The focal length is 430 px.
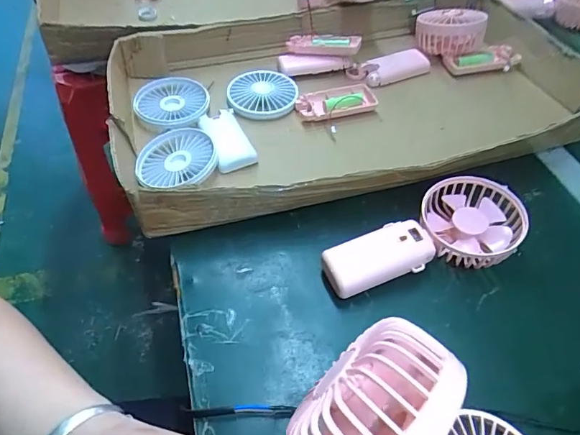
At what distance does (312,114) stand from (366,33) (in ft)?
0.699

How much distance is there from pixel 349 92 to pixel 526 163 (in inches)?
8.52

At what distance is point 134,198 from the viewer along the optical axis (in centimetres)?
38.1

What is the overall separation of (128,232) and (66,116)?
361mm

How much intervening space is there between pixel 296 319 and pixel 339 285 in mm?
46

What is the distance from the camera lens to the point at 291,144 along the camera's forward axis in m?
0.496

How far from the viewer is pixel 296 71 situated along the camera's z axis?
568 millimetres

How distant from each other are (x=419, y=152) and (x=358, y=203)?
0.357ft

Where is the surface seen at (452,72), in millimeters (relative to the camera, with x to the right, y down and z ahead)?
(213, -189, 582)

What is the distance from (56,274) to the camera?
1275mm

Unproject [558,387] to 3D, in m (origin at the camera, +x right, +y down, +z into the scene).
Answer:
(0.203, 0.129, 0.329)

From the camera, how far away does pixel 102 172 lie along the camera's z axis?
1.192 m

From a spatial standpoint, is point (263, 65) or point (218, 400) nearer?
point (218, 400)

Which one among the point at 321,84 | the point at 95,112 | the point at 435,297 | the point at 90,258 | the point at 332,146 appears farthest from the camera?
the point at 90,258

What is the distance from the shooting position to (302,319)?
36.3cm

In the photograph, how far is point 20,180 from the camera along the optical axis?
1.439m

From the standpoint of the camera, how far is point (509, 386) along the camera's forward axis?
328 millimetres

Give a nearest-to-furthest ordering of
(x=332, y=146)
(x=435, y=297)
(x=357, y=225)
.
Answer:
(x=435, y=297) → (x=357, y=225) → (x=332, y=146)

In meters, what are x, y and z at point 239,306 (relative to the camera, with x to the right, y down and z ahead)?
(-0.043, 0.077, 0.370)

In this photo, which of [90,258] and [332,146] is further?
[90,258]

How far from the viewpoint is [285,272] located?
1.279ft

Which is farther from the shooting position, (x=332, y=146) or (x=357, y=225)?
(x=332, y=146)

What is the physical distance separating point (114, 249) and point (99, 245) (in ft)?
0.161
